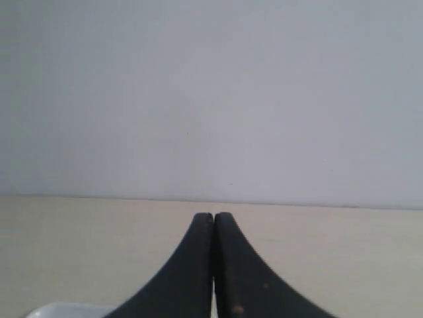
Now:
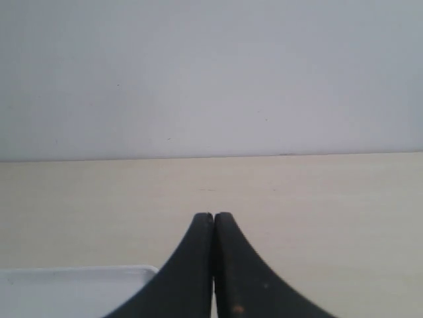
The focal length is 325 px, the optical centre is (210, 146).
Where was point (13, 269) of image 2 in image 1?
[89, 306]
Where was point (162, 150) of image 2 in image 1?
[224, 195]
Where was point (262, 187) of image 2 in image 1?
[327, 243]
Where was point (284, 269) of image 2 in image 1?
out of view
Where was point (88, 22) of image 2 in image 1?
[166, 77]
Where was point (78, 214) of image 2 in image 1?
[146, 255]
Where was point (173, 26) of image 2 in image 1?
[241, 80]
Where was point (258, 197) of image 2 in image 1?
[323, 254]
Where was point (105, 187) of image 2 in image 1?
[170, 229]
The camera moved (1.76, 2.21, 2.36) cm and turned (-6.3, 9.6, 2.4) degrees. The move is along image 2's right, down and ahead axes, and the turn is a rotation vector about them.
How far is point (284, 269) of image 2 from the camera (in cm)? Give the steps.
In image 1: out of view, so can't triangulate
Depth by eye ≈ 41.3 cm
